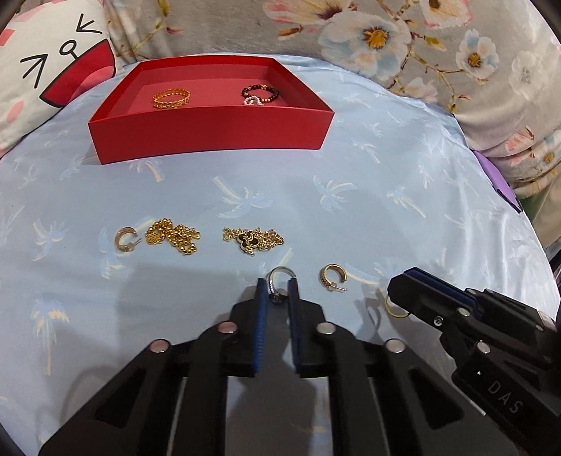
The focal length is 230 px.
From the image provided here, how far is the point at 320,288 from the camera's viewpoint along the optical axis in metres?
0.138

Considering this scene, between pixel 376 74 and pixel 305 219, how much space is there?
1.715ft

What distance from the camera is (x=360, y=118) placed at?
0.330m

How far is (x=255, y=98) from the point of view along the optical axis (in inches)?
10.60

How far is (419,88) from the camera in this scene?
17.64 inches

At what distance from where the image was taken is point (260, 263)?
0.461ft

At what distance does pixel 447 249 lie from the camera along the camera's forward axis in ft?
0.616

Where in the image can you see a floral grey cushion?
(386, 36)

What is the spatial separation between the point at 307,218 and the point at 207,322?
106mm

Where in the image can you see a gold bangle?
(171, 99)

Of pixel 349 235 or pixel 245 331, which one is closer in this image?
pixel 245 331

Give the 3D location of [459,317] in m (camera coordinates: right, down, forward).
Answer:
(0.084, 0.042, 0.074)

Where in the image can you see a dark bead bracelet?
(260,94)

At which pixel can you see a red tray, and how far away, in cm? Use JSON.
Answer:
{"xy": [211, 134], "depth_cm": 18.7}

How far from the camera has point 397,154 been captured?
0.284 meters

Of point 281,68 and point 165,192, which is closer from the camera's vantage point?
point 165,192

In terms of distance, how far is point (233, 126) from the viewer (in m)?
0.188

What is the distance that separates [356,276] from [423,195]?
0.171m

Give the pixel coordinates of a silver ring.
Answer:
(281,279)

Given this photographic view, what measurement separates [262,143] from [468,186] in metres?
0.395

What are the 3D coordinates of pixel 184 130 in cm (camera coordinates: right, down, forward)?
(-8.5, -8.6, 17.4)

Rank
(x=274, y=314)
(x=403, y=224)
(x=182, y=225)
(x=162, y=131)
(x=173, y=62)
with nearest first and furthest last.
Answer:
(x=274, y=314) < (x=182, y=225) < (x=162, y=131) < (x=403, y=224) < (x=173, y=62)
